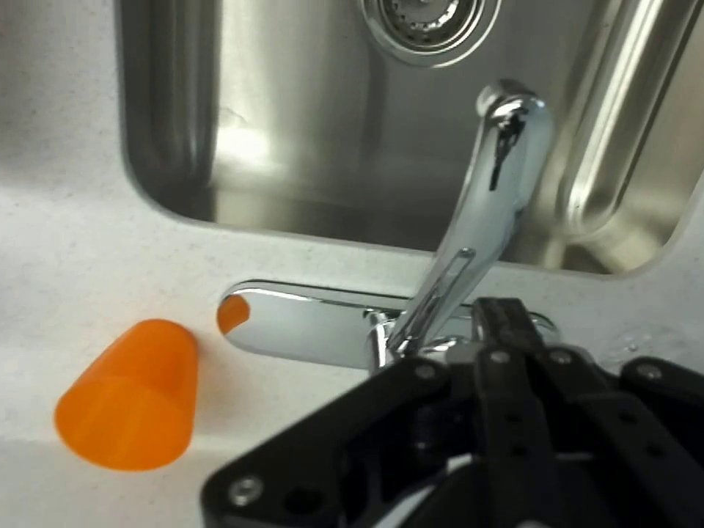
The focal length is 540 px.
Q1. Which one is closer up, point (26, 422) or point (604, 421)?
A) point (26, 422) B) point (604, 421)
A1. B

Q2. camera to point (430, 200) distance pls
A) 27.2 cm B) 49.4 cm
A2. B

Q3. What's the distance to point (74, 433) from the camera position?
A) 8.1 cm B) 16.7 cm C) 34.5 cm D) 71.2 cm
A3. C

